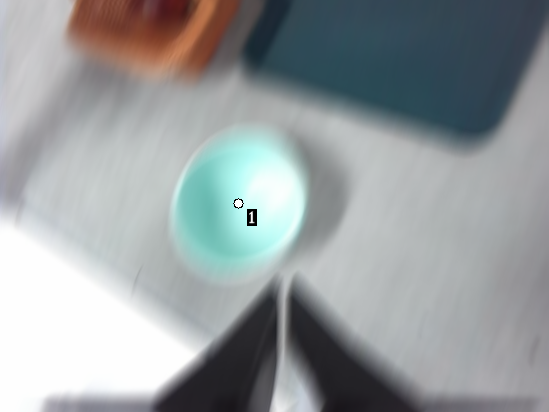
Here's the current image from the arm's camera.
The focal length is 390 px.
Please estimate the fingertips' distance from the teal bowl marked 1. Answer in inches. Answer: about 10.3 inches
